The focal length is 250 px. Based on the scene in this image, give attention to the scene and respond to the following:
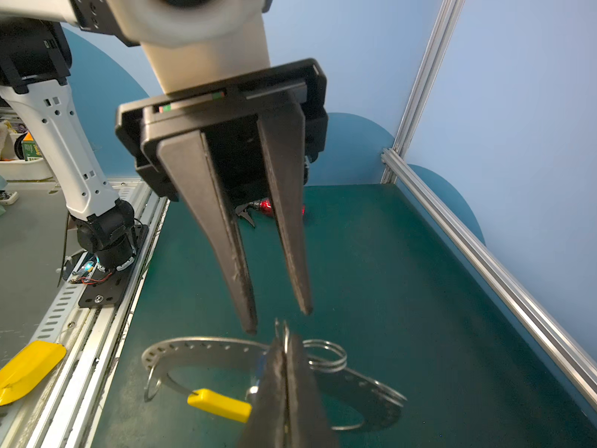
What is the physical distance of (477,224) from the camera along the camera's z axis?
609 millimetres

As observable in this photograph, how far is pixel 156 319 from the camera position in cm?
44.9

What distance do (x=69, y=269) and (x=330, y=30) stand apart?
776 mm

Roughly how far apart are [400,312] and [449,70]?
0.568m

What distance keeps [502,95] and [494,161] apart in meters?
0.124

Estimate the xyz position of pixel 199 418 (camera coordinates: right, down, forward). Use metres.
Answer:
(-0.141, 0.254, 0.363)

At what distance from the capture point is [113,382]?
1.233 feet

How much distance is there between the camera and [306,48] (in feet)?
2.034

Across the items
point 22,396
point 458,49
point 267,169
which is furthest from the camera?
point 458,49

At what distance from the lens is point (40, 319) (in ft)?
1.364

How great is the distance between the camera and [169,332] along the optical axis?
0.435 m

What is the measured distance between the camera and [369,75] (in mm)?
692

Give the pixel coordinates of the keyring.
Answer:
(199, 346)

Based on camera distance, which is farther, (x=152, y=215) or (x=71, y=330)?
(x=152, y=215)

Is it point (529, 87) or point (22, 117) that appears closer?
point (22, 117)

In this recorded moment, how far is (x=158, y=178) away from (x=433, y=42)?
795mm

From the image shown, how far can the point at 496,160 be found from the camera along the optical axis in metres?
0.553

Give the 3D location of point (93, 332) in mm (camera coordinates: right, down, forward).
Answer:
(-350, 172, 415)

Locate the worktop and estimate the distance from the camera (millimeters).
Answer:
(405, 271), 602 millimeters
